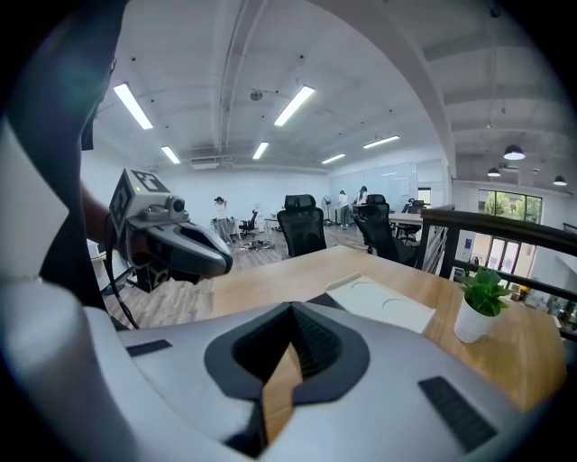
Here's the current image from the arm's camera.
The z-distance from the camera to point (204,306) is 144.8cm.
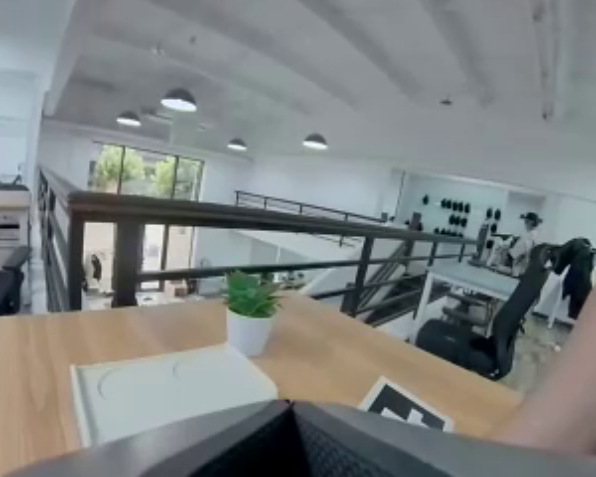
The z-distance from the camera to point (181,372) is 38.6cm.
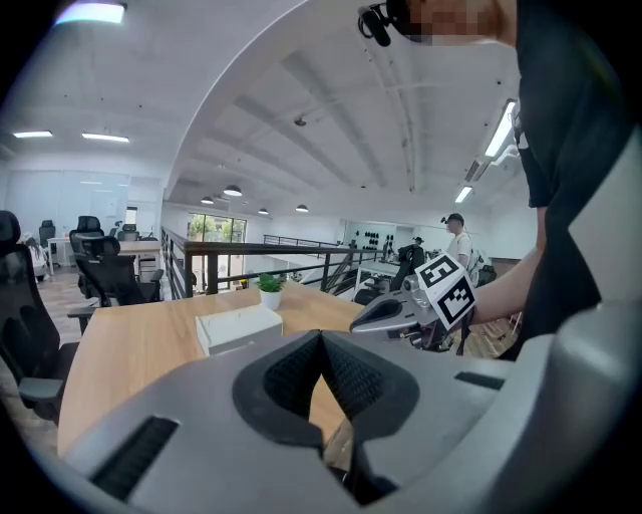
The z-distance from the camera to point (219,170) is 437.0cm.
